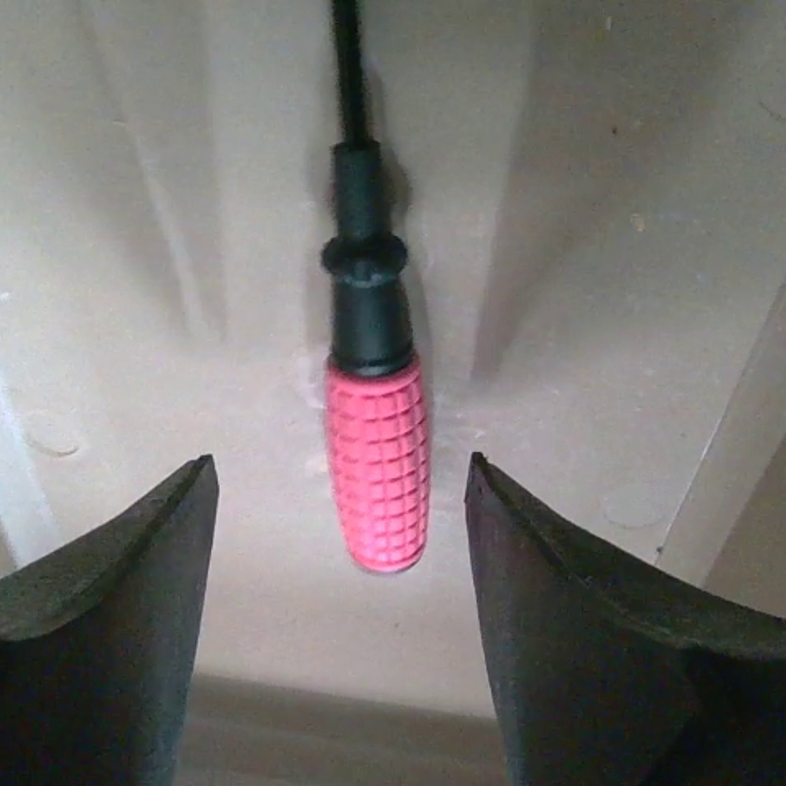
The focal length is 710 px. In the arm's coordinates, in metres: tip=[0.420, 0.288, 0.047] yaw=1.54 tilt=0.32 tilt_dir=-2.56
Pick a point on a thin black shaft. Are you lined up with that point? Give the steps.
Thin black shaft: pixel (354, 102)
Going straight down, the gripper lands at: (342, 468)
Error right in the image ~ -0.001 m
Error up in the image ~ 0.072 m
Image right, in the arm's axes = (cos(yaw), sin(yaw)) = (cos(1.54), sin(1.54)) = (0.031, 1.000)
Image up, in the arm's axes = (-sin(yaw), cos(yaw)) = (-1.000, 0.031)
Move = error right * image right + error up * image up = -0.001 * (0.031, 1.000) + 0.072 * (-1.000, 0.031) = (-0.072, 0.001) m
Target = tip + move = (0.420, 0.288) + (-0.072, 0.001) = (0.348, 0.289) m
Length of the move = sqrt((-0.072)**2 + 0.001**2) = 0.072 m
Lined up (within 0.02 m)? 0.072 >= 0.02, so no
